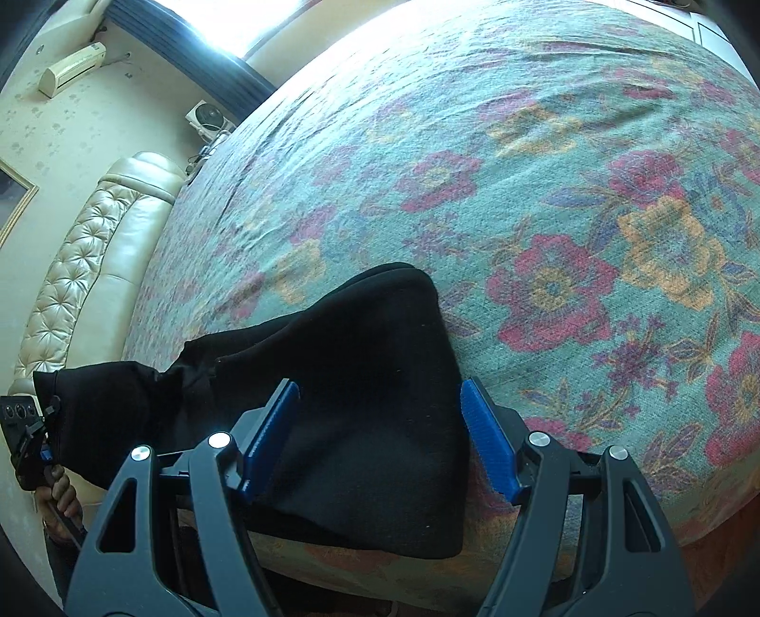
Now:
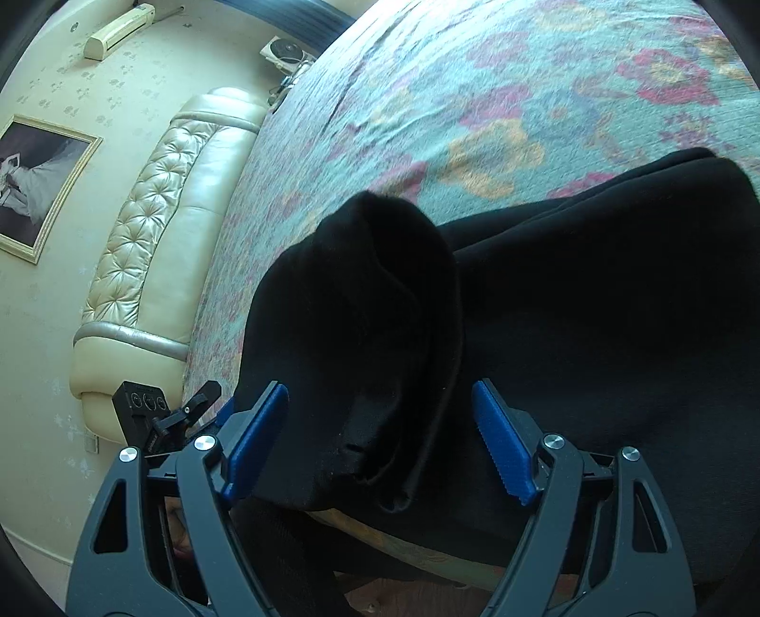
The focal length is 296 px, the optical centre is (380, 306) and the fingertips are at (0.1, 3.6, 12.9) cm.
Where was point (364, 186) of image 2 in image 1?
[231, 287]
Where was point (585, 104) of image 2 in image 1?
[361, 223]
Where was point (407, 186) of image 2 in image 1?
[253, 291]
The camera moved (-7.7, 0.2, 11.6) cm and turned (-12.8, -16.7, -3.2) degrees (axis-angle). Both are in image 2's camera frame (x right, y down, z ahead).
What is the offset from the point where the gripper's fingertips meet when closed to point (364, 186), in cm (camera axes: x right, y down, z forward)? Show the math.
In image 1: (231, 287)
Lens distortion: too large to triangulate
Estimated depth ≈ 30.9 cm
Right of the camera ≈ -1.8 cm
Down from the camera ≈ -13.4 cm
Offset = (right, down, depth) - fingertips = (-1.8, -13.4, 30.9) - (0.1, 3.6, 12.9) = (-1.9, -17.0, 18.0) cm
Between the fingers? no
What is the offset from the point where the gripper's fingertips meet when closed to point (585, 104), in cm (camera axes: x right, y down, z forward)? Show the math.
In image 1: (361, 223)
Lens distortion: too large to triangulate
Estimated depth ≈ 13.0 cm
Right of the camera ≈ 14.5 cm
Down from the camera ≈ -14.3 cm
Offset = (right, down, depth) - fingertips = (14.5, -14.3, 13.0) - (0.1, 3.6, 12.9) = (14.4, -17.9, 0.1) cm
Between the fingers? no
